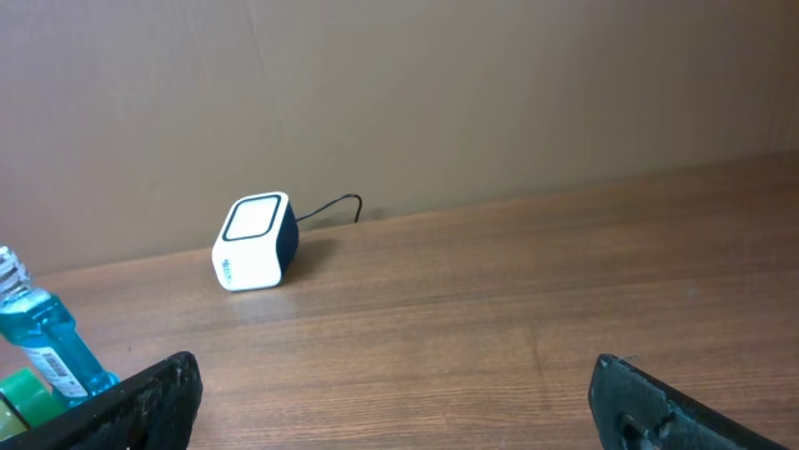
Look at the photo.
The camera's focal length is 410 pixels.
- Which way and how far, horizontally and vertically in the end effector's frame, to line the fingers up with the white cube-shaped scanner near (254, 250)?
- Left: 17.8 centimetres, then down: 16.7 centimetres
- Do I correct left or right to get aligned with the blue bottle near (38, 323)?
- Left
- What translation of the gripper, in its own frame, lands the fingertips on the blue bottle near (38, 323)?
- Left: 27.4 centimetres, then down: 12.5 centimetres, then forward: 17.3 centimetres
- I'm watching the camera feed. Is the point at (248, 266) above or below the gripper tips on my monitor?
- Above
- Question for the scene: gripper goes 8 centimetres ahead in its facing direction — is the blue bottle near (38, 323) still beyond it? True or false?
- True
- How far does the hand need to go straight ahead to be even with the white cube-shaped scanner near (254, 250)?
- 37.0 centimetres
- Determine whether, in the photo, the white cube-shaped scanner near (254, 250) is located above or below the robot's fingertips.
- Above
